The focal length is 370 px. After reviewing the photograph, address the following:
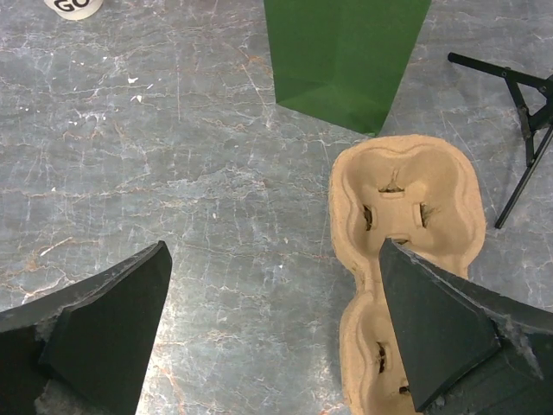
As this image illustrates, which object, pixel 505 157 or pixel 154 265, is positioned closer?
pixel 154 265

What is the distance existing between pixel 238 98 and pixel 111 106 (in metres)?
0.14

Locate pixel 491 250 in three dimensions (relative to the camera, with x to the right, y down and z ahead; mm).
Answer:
(196, 39, 337)

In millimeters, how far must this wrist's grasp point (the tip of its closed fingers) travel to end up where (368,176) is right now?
176

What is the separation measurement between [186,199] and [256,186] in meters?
0.07

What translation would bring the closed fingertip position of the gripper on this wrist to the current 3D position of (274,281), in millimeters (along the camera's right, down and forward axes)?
(-1, 50, 190)

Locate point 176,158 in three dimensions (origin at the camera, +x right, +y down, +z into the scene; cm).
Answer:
(-10.1, -4.9, 37.9)

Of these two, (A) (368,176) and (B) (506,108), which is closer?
(A) (368,176)

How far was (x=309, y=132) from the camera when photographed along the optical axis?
1.244 ft

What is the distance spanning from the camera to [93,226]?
0.36 meters

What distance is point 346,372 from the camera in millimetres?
242

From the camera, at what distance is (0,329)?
0.07 meters

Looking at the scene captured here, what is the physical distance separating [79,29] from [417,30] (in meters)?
0.39

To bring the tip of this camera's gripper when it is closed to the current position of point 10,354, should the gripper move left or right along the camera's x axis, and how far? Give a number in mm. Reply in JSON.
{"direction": "left", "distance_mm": 43}

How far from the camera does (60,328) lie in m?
0.07

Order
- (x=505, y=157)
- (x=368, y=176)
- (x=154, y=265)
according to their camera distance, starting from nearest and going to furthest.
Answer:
(x=154, y=265) → (x=368, y=176) → (x=505, y=157)

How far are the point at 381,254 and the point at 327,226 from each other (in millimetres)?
203

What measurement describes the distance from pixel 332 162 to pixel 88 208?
0.24m

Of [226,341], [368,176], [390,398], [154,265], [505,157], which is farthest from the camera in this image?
[505,157]

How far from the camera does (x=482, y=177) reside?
35.6 centimetres

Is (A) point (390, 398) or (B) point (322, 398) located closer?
(A) point (390, 398)

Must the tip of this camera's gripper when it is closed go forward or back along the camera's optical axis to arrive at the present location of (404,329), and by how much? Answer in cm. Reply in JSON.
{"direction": "back", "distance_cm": 2.9}

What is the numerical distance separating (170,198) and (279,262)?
4.89 inches

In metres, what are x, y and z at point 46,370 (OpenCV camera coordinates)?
(-0.044, 0.031, 0.071)

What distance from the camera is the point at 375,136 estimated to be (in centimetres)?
37.1

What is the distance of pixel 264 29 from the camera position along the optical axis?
41.8 cm

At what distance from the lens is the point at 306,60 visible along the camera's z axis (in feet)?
1.01
